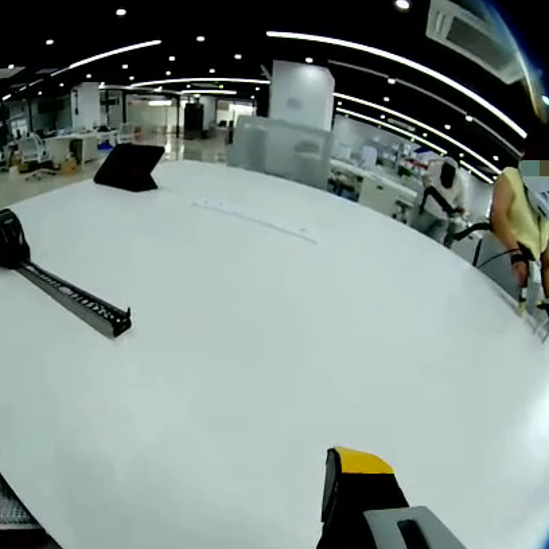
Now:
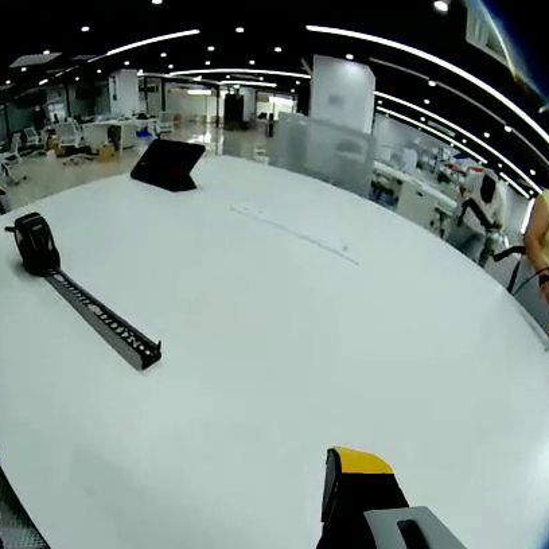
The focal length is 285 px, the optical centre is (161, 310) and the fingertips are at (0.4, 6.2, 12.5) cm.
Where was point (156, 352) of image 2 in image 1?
[127, 320]
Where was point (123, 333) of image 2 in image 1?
[93, 306]
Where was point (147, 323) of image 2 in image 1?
[116, 300]
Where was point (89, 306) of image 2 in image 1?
[60, 288]
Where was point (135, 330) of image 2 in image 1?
[104, 303]
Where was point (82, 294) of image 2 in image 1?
[53, 279]
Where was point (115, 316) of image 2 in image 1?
[85, 294]
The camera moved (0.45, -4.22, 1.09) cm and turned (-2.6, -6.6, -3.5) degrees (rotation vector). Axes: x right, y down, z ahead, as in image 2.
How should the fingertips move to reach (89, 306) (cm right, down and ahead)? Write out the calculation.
Match in image 1: (60, 288)
Lens distortion: small
Without the rotation = (60, 288) rotated by (2.6, 6.6, 3.5) degrees = (97, 271)
Disparity in y = 271 - 306 = -35 px
Pixels from centre = 271 - 310 = -39 px
Depth = (focal length × move down - pixels from centre × move ahead) / disparity = (285 × (-4.22) - (-39) × 1.09) / (-35) = (-1202.7 - (-42.51)) / (-35) = -1160.19 / (-35) = 33.1 cm
Right of the camera ≈ -8.6 cm
Down from the camera ≈ -0.5 cm
Offset = (right, down, depth) - fingertips = (-8.6, -0.5, 33.1) - (0.4, 6.2, 12.5) = (-9.0, -6.7, 20.6) cm
Would closing now pinch that exact spot? no
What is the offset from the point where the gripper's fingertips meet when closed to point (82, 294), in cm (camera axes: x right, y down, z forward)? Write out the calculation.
Match in image 1: (53, 279)
Lens distortion: small
Without the rotation = (53, 279) rotated by (2.6, 6.6, 3.5) degrees = (91, 262)
Disparity in y = 262 - 294 = -32 px
Pixels from centre = 262 - 310 = -48 px
Depth = (focal length × move down - pixels from centre × move ahead) / disparity = (285 × (-4.22) - (-48) × 1.09) / (-32) = (-1202.7 - (-52.32)) / (-32) = -1150.38 / (-32) = 35.9 cm
Right of the camera ≈ -10.2 cm
Down from the camera ≈ -2.1 cm
Offset = (right, down, depth) - fingertips = (-10.2, -2.1, 35.9) - (0.4, 6.2, 12.5) = (-10.6, -8.3, 23.4) cm
Would closing now pinch that exact spot? no
